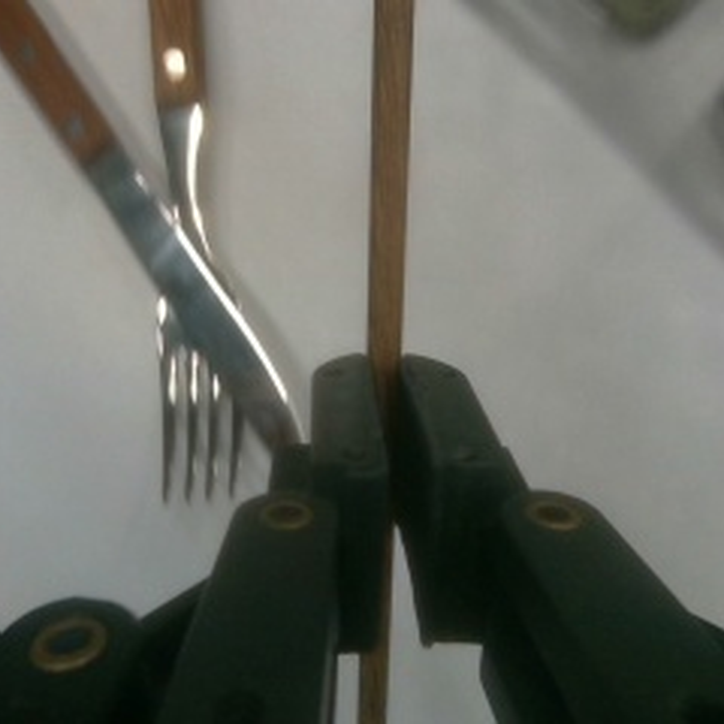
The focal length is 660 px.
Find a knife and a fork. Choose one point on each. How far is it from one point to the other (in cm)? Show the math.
Knife: at (215, 327), depth ≈ 17.7 cm
Fork: at (191, 378), depth ≈ 17.8 cm
Difference across the image ≈ 1.5 cm
Depth difference = 17.8 − 17.7 = 0.1 cm
Distance = √(difference across the image² + depth difference²) = √(1.5² + 0.1²) = 1.5 cm
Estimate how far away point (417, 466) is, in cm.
8.0
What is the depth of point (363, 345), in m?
0.179
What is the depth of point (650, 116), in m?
0.180
